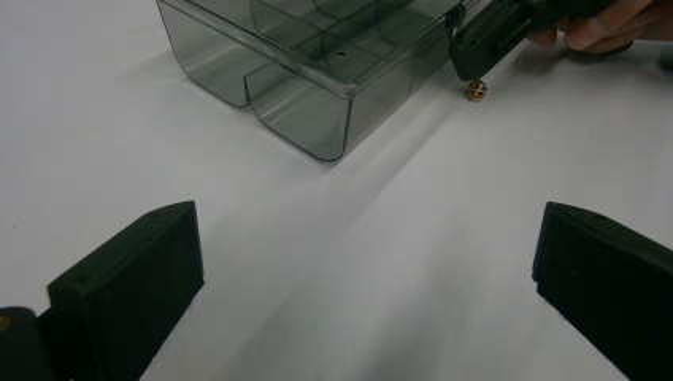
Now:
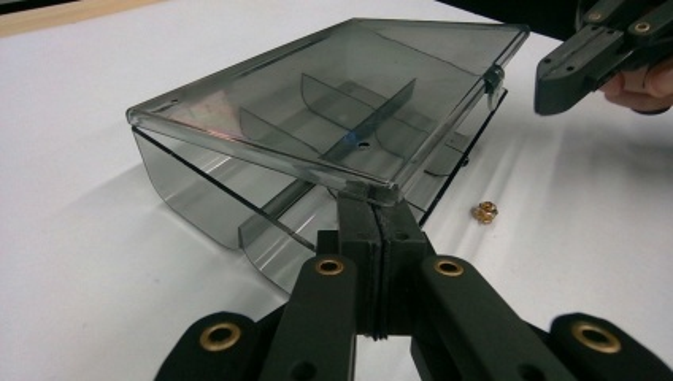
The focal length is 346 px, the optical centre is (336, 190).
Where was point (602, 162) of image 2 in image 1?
[612, 59]
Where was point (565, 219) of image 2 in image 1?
[558, 102]
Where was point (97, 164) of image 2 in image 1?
[133, 50]
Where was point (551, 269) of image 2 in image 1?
[533, 137]
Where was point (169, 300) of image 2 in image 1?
[190, 140]
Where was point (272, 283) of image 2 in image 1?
[272, 131]
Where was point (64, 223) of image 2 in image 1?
[109, 88]
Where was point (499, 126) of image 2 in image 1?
hidden
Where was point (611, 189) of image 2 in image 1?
[615, 81]
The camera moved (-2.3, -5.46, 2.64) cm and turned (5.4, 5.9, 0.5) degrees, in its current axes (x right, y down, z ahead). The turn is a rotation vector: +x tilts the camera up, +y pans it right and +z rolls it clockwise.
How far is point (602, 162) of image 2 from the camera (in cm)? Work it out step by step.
Match in image 1: (612, 59)
Lens distortion: small
With the camera's turn undone = (612, 59) rotated by (-5.4, -5.9, -0.5) degrees = (550, 101)
Shift in y = 101 - 162 = -61 px
Pixels from centre = 101 - 190 = -89 px
Depth = (focal length * move down - pixels from centre * move ahead) / shift = (346 * (-5.46) - (-89) * 2.64) / (-61) = (-1889.16 - (-234.96)) / (-61) = -1654.2 / (-61) = 27.1 cm
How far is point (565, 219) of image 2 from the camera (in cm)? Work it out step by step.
Match in image 1: (558, 102)
Lens distortion: small
With the camera's turn undone = (558, 102) rotated by (-5.4, -5.9, -0.5) degrees = (507, 138)
Shift in y = 138 - 219 = -81 px
Pixels from centre = 138 - 190 = -52 px
Depth = (focal length * move down - pixels from centre * move ahead) / shift = (346 * (-5.46) - (-52) * 2.64) / (-81) = (-1889.16 - (-137.28)) / (-81) = -1751.88 / (-81) = 21.6 cm
